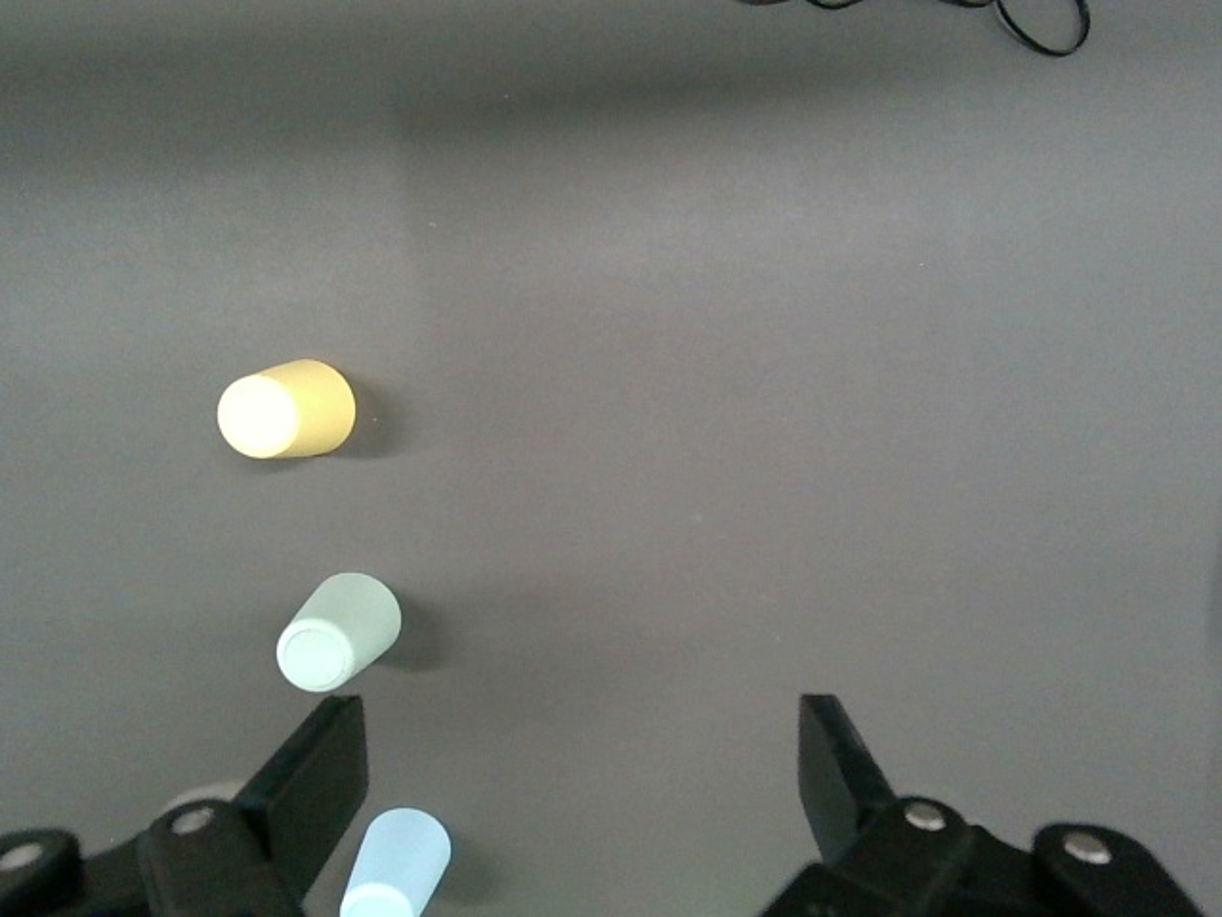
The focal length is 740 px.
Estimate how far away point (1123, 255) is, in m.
0.570
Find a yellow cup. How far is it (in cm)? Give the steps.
Position in the image: (294, 409)
Edge pixels: (218, 408), (354, 408)
Size in the image = 354 - 218 = 136 px
Real size ≈ 10.0 cm
Distance = focal length × real size / size in the image = 740 × 10.0 / 136 = 54.4 cm
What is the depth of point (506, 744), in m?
0.630
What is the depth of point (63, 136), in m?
0.554
